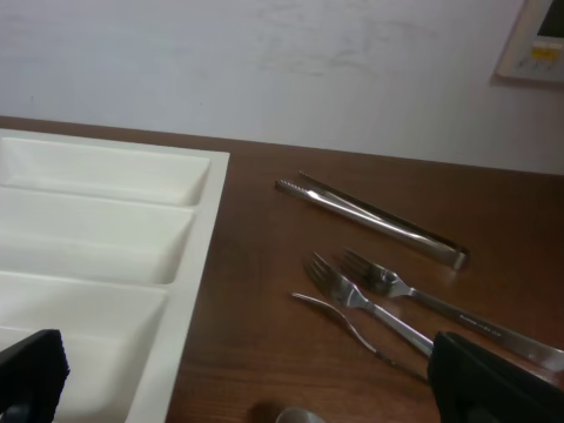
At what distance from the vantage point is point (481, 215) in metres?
0.51

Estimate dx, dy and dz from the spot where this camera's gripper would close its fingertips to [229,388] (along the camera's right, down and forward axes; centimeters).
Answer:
(-2.5, 8.3, 15.7)

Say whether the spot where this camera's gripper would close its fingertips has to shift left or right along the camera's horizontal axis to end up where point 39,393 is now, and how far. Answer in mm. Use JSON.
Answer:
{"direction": "left", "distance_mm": 44}

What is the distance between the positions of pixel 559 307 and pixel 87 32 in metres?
0.65

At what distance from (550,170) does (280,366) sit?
23.96 inches

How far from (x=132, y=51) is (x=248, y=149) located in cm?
22.1

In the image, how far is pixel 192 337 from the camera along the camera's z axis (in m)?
0.28

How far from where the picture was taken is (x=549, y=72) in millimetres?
566

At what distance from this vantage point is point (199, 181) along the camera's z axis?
427 mm

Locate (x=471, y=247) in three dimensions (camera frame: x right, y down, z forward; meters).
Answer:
(0.208, 0.040, 0.443)

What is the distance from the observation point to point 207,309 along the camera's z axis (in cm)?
30.5

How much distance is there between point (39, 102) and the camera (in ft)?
1.84

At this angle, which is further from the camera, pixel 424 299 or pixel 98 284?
pixel 424 299

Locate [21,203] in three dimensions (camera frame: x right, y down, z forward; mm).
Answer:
(-237, -7, 324)

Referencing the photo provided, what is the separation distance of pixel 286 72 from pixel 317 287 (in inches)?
13.59

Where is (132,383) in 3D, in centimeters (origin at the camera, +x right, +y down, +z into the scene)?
(-9.7, 11.2, 23.7)

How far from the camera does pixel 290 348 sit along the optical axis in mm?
287

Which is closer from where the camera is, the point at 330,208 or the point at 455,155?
the point at 330,208

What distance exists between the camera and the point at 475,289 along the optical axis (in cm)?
38.1

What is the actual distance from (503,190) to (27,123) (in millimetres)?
727

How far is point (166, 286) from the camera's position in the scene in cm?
25.0

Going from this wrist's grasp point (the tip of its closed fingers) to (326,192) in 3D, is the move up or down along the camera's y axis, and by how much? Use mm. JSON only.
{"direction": "up", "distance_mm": 59}

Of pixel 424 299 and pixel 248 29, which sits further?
pixel 248 29

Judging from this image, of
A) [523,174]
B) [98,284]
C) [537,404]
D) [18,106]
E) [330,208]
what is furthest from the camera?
[523,174]

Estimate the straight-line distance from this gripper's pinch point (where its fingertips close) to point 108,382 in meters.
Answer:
0.19

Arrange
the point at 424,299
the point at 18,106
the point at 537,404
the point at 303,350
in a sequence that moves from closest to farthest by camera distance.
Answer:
the point at 537,404 → the point at 303,350 → the point at 424,299 → the point at 18,106

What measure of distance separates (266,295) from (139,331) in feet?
0.37
